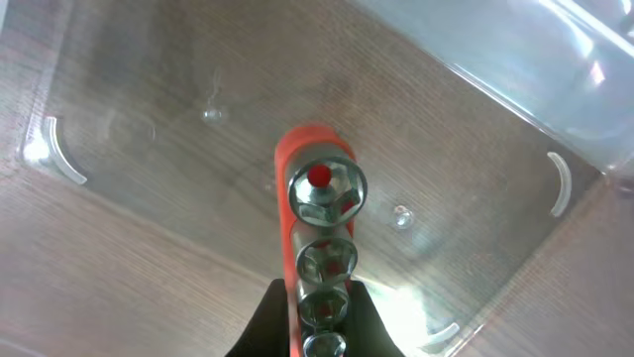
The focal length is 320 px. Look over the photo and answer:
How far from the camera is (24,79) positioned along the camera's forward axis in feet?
0.55

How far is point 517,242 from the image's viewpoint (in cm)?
19.2

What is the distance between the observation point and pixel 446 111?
170 mm

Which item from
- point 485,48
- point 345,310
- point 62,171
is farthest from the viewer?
point 62,171

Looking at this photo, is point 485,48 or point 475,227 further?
point 475,227

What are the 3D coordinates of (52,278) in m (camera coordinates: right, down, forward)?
(-0.168, 0.065, 0.204)

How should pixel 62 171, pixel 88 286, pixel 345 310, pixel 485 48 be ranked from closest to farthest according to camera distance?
pixel 345 310, pixel 485 48, pixel 62 171, pixel 88 286

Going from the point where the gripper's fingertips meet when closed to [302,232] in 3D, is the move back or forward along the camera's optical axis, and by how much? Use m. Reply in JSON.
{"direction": "back", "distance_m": 0.022}

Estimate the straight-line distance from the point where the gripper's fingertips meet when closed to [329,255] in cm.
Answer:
2.9

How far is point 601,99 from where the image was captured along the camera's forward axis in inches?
6.57

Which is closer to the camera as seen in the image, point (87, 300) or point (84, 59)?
point (84, 59)

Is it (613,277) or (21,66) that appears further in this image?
(613,277)

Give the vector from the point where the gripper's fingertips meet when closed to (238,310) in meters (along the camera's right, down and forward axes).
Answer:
(-0.049, 0.052, 0.115)

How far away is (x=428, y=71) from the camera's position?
16.4 centimetres

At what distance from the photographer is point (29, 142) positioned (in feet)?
0.58

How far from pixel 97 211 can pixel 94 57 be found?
3.45 inches

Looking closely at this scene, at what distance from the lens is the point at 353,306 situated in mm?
73

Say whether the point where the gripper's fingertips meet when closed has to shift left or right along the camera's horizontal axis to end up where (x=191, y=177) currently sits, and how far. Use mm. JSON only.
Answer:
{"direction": "left", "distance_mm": 69}

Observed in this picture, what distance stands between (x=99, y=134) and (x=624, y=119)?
0.931 ft

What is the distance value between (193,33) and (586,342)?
0.31m

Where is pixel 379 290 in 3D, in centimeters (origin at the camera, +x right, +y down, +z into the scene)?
(4.2, 7.1, 20.3)

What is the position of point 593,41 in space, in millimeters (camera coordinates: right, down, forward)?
(139, -68, 159)

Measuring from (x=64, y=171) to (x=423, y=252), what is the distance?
0.21 m

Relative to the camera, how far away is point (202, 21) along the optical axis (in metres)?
0.16

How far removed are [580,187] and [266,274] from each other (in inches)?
7.49

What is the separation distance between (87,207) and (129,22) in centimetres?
10.8

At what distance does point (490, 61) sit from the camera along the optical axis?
0.16 metres
